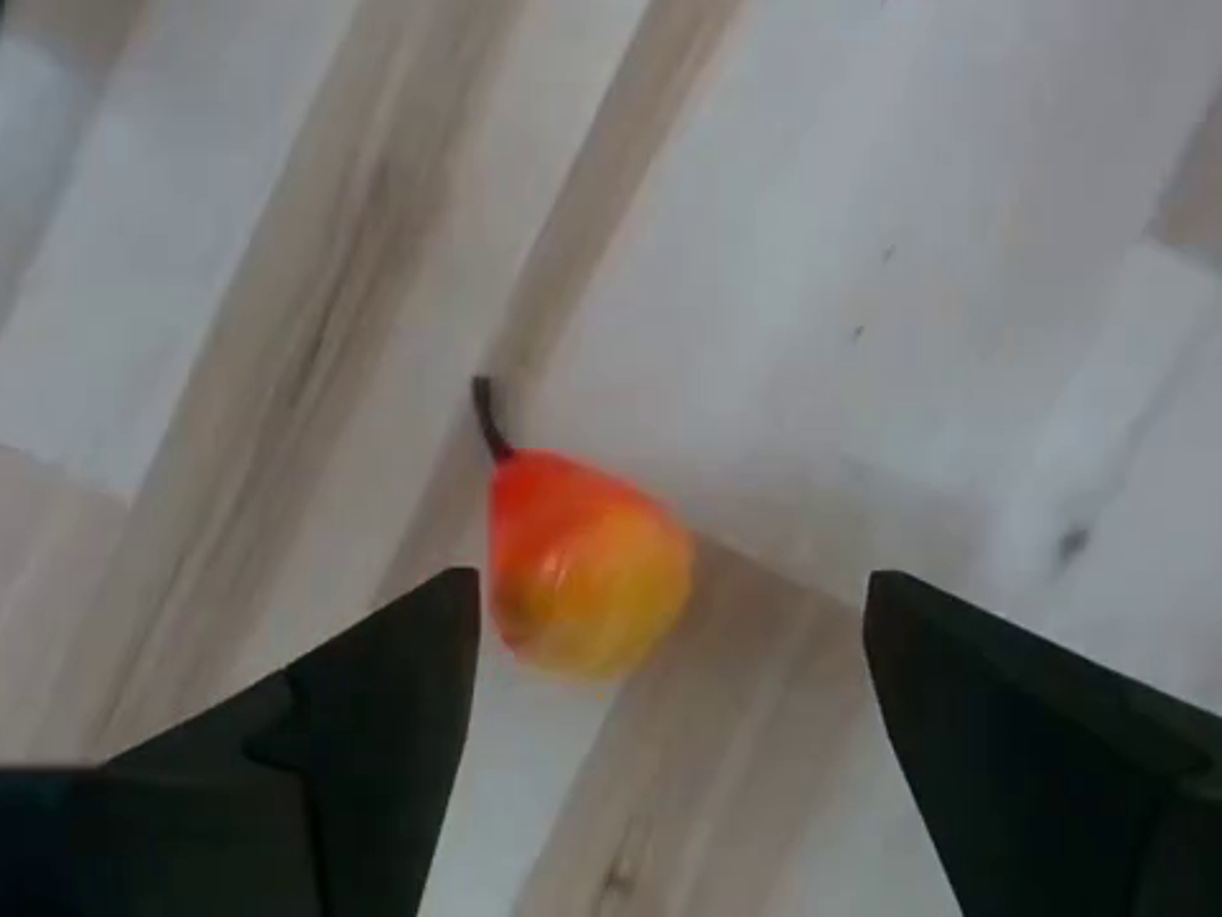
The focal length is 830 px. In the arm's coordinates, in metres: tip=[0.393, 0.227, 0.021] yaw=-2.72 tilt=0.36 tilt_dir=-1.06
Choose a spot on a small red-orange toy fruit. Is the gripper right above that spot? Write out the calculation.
Small red-orange toy fruit: pixel (586, 543)
Where the gripper would land: (670, 588)
Offset right in the image ~ -0.012 m
Offset up in the image ~ 0.007 m
Image right, in the arm's axes = (cos(yaw), sin(yaw)) = (cos(-2.72), sin(-2.72)) = (-0.912, -0.409)
Image up, in the arm's axes = (-sin(yaw), cos(yaw)) = (0.409, -0.912)
Move = offset right * image right + offset up * image up = -0.012 * (-0.912, -0.409) + 0.007 * (0.409, -0.912) = (0.014, -0.001) m
New position = tip + move = (0.393, 0.227) + (0.014, -0.001) = (0.407, 0.226) m
Length of the move = sqrt(0.014**2 + (-0.001)**2) = 0.014 m
Lined up (within 0.02 m)? 0.014 < 0.02, so yes
